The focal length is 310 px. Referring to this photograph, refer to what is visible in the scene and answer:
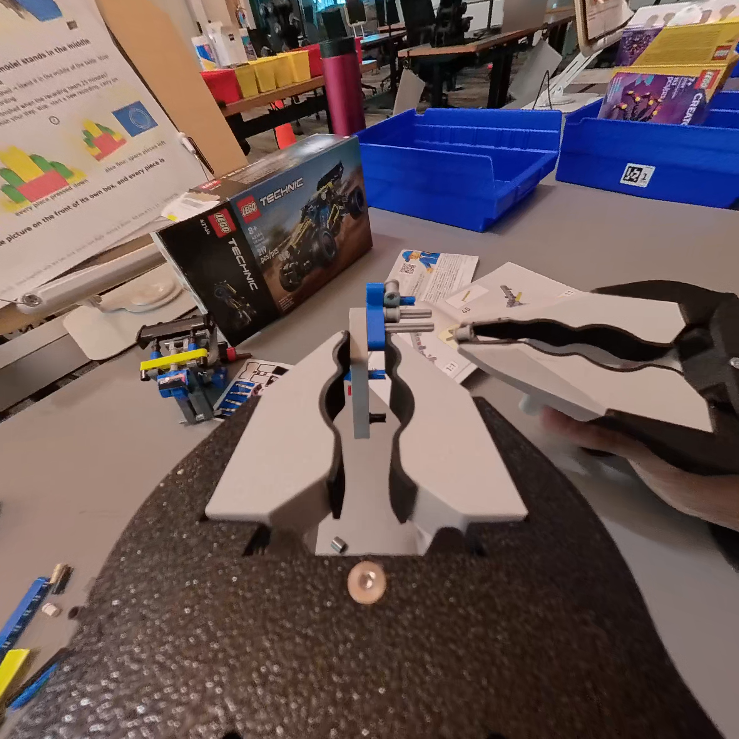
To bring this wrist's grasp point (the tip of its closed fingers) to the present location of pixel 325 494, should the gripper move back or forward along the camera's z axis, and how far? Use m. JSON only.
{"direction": "back", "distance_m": 0.083}

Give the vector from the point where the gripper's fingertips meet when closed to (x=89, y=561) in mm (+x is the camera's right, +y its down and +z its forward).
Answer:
(-207, 156, 76)

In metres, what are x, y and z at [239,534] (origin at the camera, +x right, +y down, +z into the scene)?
(-0.025, 0.032, 0.060)

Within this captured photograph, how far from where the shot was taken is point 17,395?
35.9 cm

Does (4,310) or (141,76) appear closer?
(4,310)

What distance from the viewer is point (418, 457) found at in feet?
0.251

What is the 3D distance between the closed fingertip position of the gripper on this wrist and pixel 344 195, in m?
0.311

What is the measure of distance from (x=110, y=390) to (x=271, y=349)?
0.182 m

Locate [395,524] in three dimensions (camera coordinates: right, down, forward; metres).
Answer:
(0.018, 0.110, 0.219)

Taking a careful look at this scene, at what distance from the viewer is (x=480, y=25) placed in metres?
3.979

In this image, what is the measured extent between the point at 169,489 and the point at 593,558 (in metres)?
0.086

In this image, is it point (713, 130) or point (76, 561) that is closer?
point (76, 561)

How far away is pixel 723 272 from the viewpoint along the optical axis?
1.122ft

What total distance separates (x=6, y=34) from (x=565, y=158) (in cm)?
75.1

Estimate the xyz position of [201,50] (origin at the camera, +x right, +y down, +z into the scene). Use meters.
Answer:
(-0.911, -1.731, 1.685)

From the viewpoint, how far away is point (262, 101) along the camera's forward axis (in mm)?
1459

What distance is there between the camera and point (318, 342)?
354 millimetres

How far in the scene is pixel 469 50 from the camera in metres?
2.288

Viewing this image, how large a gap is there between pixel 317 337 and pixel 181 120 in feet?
0.919

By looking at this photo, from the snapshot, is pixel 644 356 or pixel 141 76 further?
pixel 141 76

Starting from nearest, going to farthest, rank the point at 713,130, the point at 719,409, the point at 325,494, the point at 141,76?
the point at 325,494 → the point at 719,409 → the point at 141,76 → the point at 713,130

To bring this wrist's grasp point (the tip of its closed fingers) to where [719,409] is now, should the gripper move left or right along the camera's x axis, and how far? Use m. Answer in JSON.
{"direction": "right", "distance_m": 0.149}

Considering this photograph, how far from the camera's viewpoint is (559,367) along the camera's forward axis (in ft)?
0.442

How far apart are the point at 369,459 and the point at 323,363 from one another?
6.37 inches

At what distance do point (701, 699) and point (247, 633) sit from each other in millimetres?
240

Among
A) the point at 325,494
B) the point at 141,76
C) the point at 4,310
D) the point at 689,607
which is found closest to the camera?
the point at 325,494

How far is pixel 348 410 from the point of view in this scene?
28.8cm
